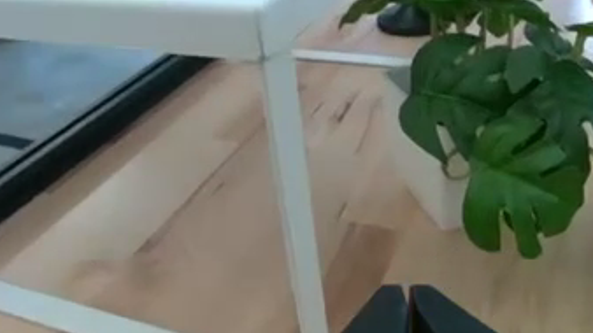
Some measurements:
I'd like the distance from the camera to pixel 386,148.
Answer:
37.9 cm.
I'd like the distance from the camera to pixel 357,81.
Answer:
47.2 cm.
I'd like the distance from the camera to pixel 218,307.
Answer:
27.5 cm.
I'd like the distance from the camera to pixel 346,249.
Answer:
29.7 cm.
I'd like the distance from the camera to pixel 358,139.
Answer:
39.2 cm.
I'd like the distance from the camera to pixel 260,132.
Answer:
41.7 cm.
